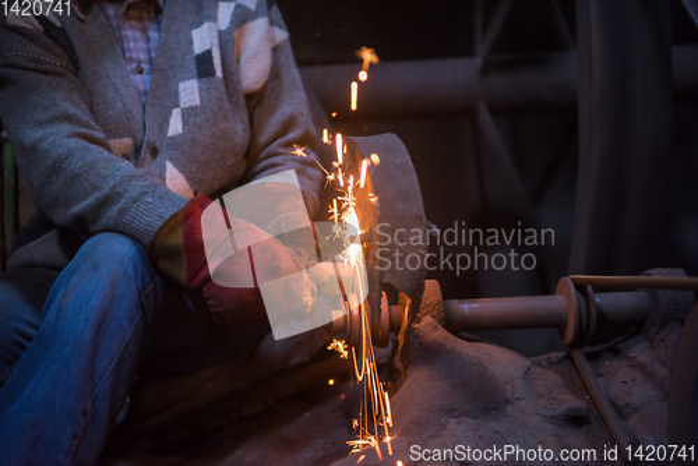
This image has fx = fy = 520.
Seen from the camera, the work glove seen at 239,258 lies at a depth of 718 mm.
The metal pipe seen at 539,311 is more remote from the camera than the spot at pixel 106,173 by 129 mm.
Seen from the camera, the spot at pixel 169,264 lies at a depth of 738 mm.
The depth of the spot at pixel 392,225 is 680 mm.
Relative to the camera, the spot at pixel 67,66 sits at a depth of 909 mm.
